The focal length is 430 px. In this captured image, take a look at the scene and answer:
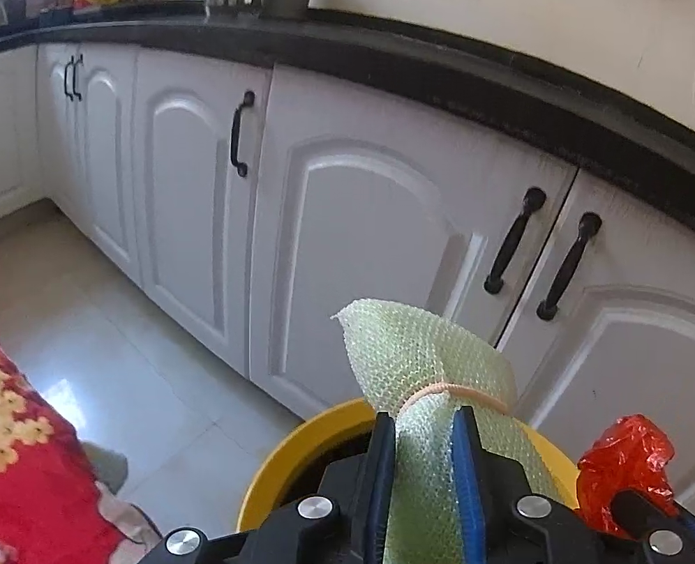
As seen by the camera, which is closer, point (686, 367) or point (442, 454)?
point (442, 454)

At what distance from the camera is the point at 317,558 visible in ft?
0.210

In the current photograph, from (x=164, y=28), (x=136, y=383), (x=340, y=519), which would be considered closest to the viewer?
(x=340, y=519)

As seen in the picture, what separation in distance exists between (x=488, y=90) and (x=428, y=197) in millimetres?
141

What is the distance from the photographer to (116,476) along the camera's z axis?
250 mm

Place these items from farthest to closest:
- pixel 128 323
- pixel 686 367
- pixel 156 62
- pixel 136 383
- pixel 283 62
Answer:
pixel 128 323 > pixel 136 383 > pixel 156 62 > pixel 283 62 > pixel 686 367

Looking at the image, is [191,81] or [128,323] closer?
[191,81]

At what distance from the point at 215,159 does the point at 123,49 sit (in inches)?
15.99

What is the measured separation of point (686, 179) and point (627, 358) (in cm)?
20.3

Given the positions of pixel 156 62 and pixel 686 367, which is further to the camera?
pixel 156 62

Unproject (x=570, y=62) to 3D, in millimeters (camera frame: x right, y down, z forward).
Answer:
(446, -485, 740)

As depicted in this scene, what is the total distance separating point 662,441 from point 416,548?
0.126 meters

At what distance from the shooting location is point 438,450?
10.7 centimetres

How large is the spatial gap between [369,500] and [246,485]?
0.816 meters

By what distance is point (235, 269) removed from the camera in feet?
2.363

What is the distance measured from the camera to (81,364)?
91.8cm

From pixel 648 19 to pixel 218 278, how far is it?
0.996 metres

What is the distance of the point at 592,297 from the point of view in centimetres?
37.7

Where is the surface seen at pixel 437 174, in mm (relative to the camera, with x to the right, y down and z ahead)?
(91, -114, 435)

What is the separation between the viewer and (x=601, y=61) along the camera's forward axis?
69.6 cm

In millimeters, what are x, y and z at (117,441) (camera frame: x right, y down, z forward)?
(-514, 324, 793)

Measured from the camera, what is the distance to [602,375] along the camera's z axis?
1.306 ft

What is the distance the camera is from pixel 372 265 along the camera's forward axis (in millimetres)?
537
